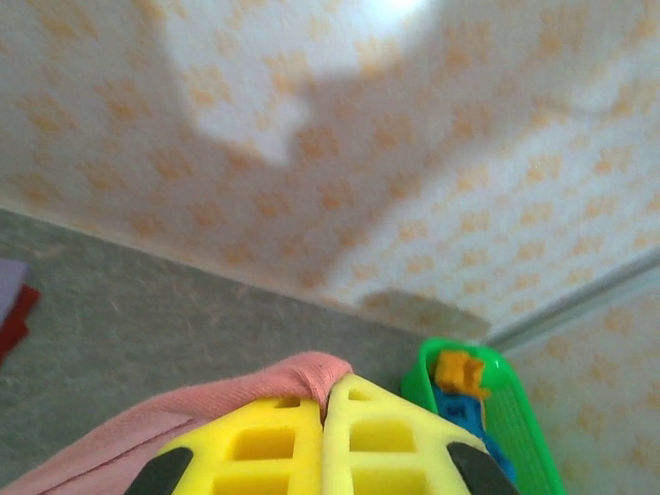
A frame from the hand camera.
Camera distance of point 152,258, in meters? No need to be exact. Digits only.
0.61
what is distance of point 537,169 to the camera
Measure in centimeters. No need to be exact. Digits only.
55
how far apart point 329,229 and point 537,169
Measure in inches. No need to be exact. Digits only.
12
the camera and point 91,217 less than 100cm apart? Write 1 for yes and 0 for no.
1
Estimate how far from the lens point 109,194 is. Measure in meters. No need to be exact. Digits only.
0.55
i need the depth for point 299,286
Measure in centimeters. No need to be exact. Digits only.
73
